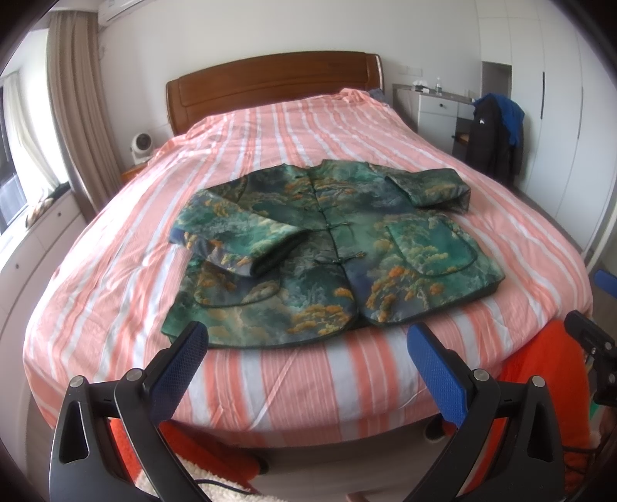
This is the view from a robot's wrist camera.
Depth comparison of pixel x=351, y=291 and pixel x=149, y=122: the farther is pixel x=149, y=122.
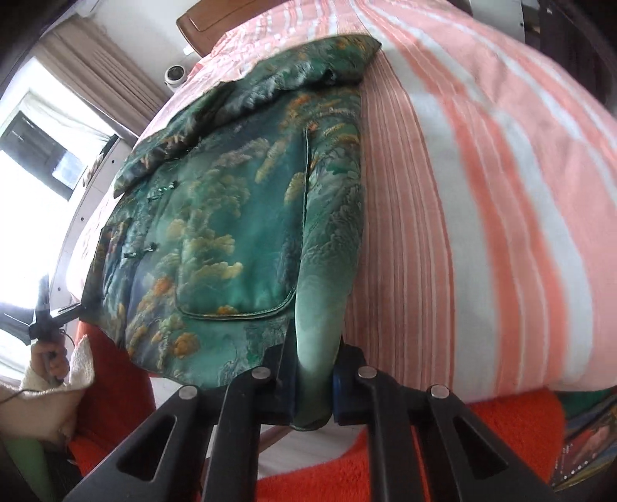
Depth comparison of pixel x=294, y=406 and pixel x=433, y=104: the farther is pixel x=433, y=104.
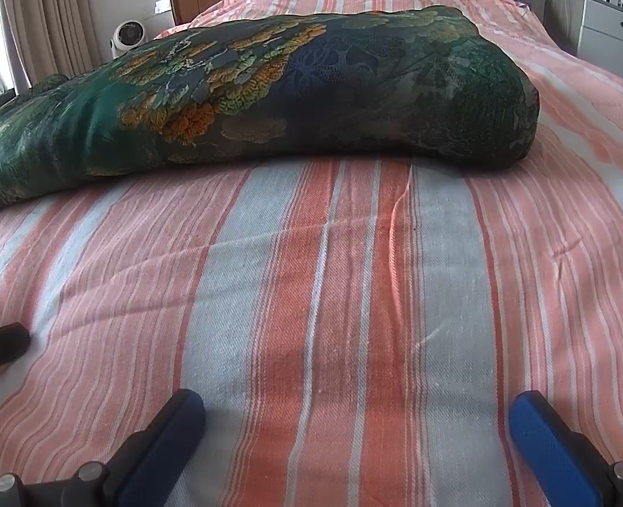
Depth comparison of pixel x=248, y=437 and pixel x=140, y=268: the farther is pixel x=140, y=268.
